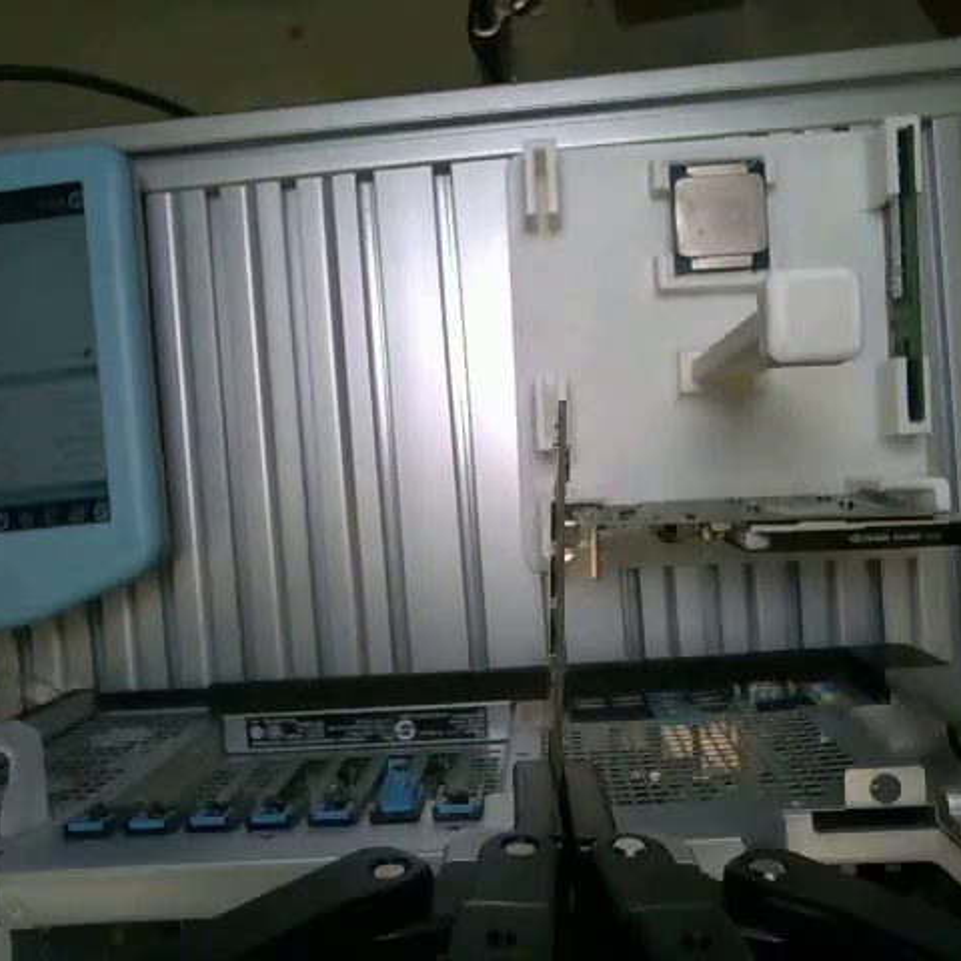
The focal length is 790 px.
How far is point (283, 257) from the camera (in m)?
0.402
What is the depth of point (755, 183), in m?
0.367
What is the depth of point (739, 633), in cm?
39.3
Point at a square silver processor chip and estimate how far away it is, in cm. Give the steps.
Pixel: (721, 199)
Endpoints: (717, 162), (722, 268)
Size in pixels = √((722 - 717)² + (268 - 162)²) = 106 px
Actual size ≈ 5.0 cm
Distance from the camera = focal length × actual size / size in pixels = 790 × 5.0 / 106 = 37.3 cm
